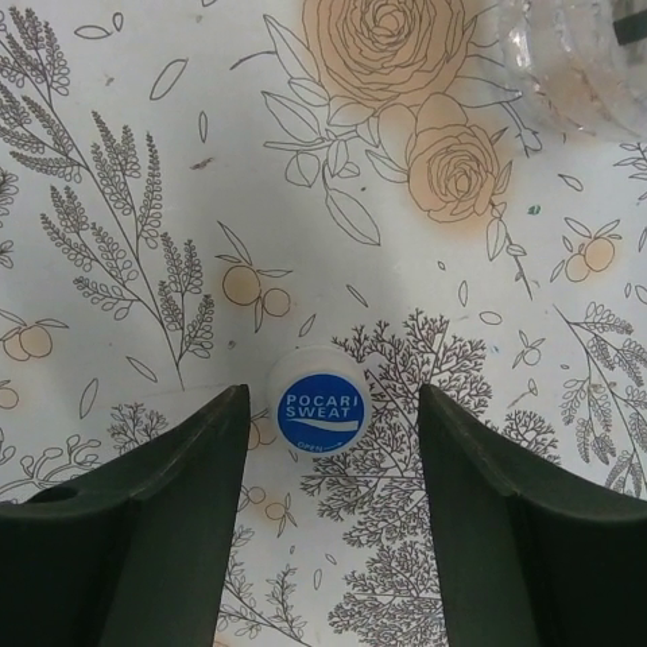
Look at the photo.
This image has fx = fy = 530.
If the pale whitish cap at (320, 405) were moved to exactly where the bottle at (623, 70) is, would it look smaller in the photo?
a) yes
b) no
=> b
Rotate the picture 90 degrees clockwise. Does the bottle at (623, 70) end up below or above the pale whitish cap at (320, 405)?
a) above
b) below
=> b
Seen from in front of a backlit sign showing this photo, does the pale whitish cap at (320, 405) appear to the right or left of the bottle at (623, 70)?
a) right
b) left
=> b
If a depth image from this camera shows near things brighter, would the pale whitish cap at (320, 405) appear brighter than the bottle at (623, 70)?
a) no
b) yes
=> a
